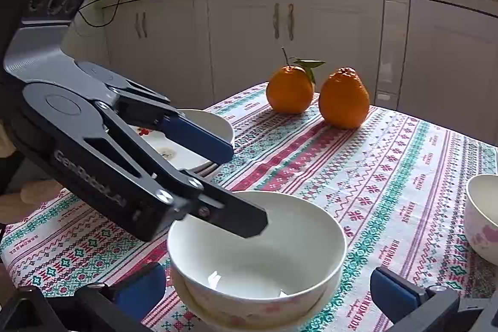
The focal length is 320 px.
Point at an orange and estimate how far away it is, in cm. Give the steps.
Location: (345, 100)
Edge pixels: (329, 76), (358, 127)
Size in pixels = √((358 − 329)² + (127 − 76)²) = 59 px
Actual size ≈ 8.7 cm
Depth = focal length × actual size / size in pixels = 320 × 8.7 / 59 = 47.2 cm
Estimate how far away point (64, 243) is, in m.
0.278
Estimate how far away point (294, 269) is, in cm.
20.1
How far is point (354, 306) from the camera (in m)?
0.230
